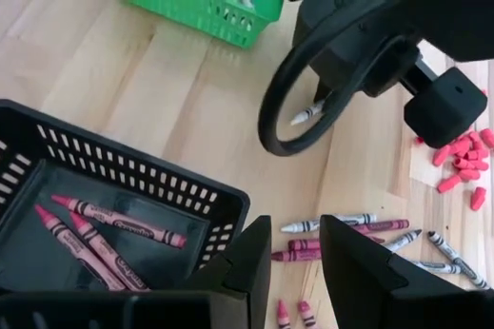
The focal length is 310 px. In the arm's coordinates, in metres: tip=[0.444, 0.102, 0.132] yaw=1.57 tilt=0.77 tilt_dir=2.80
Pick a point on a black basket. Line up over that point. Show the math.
Black basket: pixel (24, 133)
Spot straight below the gripper: (226, 258)
Gap right in the picture: about -0.134 m
Gap up in the picture: about 0.066 m
Picture right, in the arm's axes = (cos(yaw), sin(yaw)) = (cos(1.57), sin(1.57)) = (0.001, 1.000)
Picture up, in the arm's axes = (-sin(yaw), cos(yaw)) = (-1.000, 0.001)
Move = gap right * picture right + gap up * picture up = -0.134 * (0.001, 1.000) + 0.066 * (-1.000, 0.001) = (-0.066, -0.134) m
Goal = tip + move = (0.444, 0.102) + (-0.066, -0.134) = (0.378, -0.032) m
Distance to move = sqrt((-0.066)^2 + (-0.134)^2) = 0.149 m
Lined up before moving (within 0.02 m)? 0.149 >= 0.02, so no
